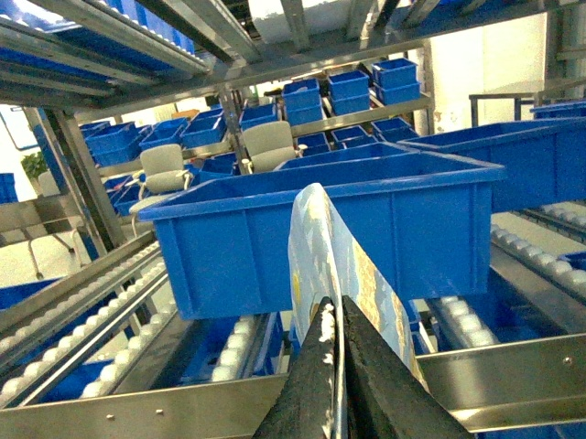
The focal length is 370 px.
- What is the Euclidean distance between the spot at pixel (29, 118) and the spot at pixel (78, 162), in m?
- Straight line: 0.174 metres.
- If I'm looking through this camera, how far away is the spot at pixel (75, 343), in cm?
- Depth: 61.8 centimetres.
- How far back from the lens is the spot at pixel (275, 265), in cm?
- That's 52.1 centimetres.
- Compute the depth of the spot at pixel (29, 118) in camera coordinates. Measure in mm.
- 1039 millimetres or so.
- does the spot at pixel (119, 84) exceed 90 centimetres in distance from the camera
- yes
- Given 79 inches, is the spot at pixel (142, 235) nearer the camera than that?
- yes
